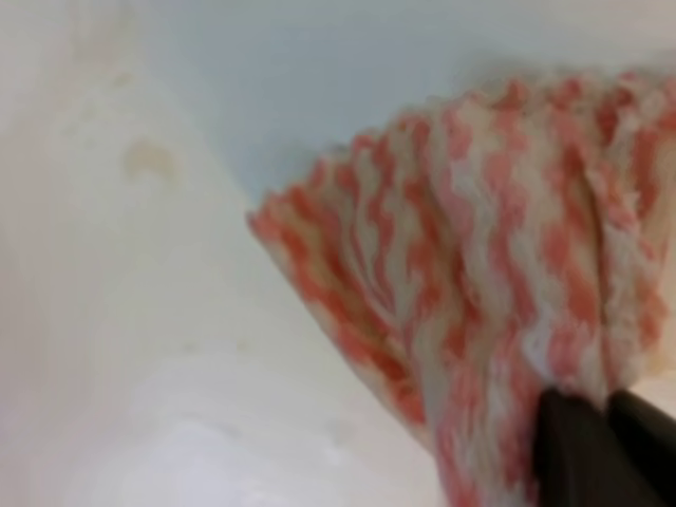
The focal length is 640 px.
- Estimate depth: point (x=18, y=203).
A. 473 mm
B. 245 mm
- B. 245 mm
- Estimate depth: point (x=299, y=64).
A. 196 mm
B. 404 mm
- A. 196 mm
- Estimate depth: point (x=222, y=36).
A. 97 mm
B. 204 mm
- B. 204 mm
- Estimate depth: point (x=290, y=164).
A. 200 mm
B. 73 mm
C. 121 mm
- A. 200 mm
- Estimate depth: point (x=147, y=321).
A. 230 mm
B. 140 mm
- A. 230 mm
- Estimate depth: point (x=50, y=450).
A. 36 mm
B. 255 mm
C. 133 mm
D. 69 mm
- B. 255 mm
